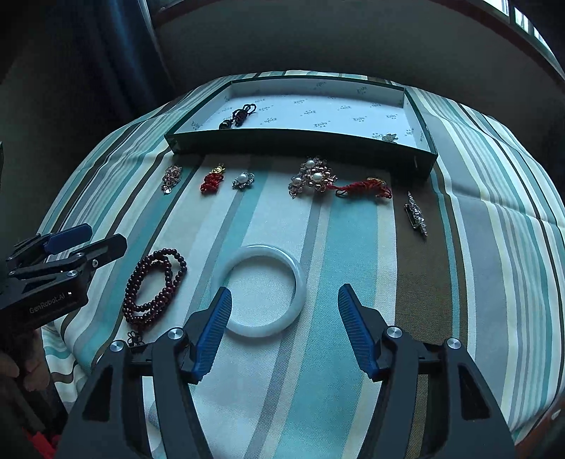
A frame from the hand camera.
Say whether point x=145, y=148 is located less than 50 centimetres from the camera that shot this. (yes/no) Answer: Yes
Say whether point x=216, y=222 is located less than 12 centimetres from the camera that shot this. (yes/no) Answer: No
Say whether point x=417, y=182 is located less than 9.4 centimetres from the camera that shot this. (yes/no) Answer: No
